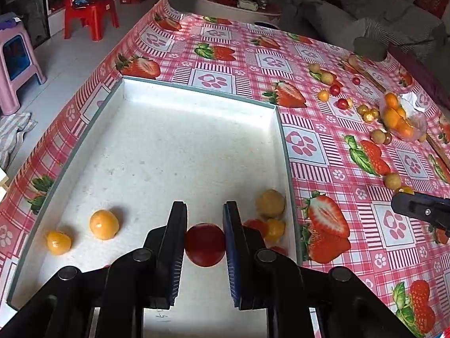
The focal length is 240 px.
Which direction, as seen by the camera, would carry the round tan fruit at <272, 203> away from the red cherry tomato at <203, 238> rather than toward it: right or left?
right
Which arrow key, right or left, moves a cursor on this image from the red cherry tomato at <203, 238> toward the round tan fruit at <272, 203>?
right
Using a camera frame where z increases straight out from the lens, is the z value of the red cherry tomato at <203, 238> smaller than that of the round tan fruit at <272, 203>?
yes
